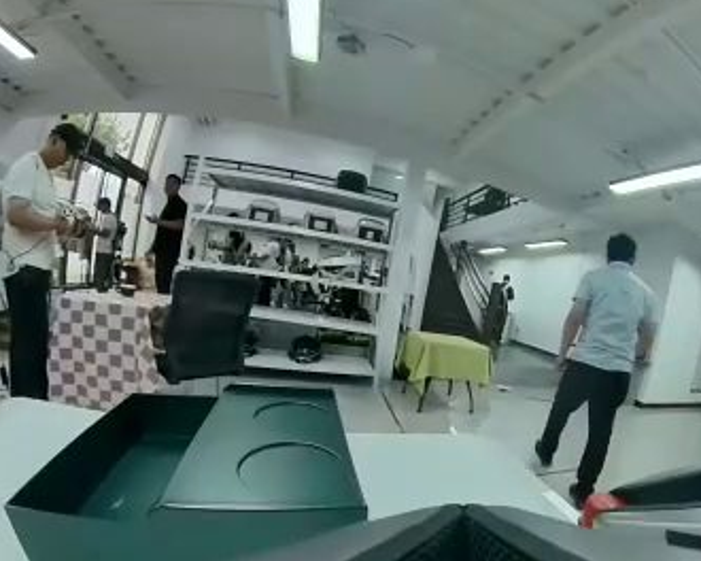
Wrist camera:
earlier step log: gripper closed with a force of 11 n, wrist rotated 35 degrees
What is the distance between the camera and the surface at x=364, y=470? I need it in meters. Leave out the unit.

0.35

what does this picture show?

a workshop-like room with a green box on a white table in front, and shelves and people in the background.

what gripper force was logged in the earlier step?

the logged gripper force was 11 n.

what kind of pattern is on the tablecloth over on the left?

it has a checkered pattern of light and darker squares.

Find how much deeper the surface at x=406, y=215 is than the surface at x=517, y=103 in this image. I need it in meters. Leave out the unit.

1.34

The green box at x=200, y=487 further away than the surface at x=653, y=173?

Nope

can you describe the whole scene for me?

it's a bright indoor space with white walls, ceiling lights and a big white shelf unit holding various equipment. an open dark green box sits on a white table up front, with a black chair and two cloth-covered tables behind it. several people are standing or walking around, and there's a staircase toward the back.

